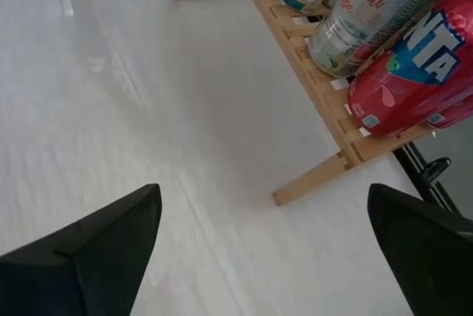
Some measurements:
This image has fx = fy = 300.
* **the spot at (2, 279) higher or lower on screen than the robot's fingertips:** lower
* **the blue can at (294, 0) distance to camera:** 30.3 centimeters
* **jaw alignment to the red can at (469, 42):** right by 13.0 centimeters and up by 5.3 centimeters
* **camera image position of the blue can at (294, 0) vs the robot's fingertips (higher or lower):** higher
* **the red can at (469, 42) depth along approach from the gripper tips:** 9.9 centimeters
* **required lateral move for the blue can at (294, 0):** right
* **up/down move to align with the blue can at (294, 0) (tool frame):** up by 9.0 centimeters
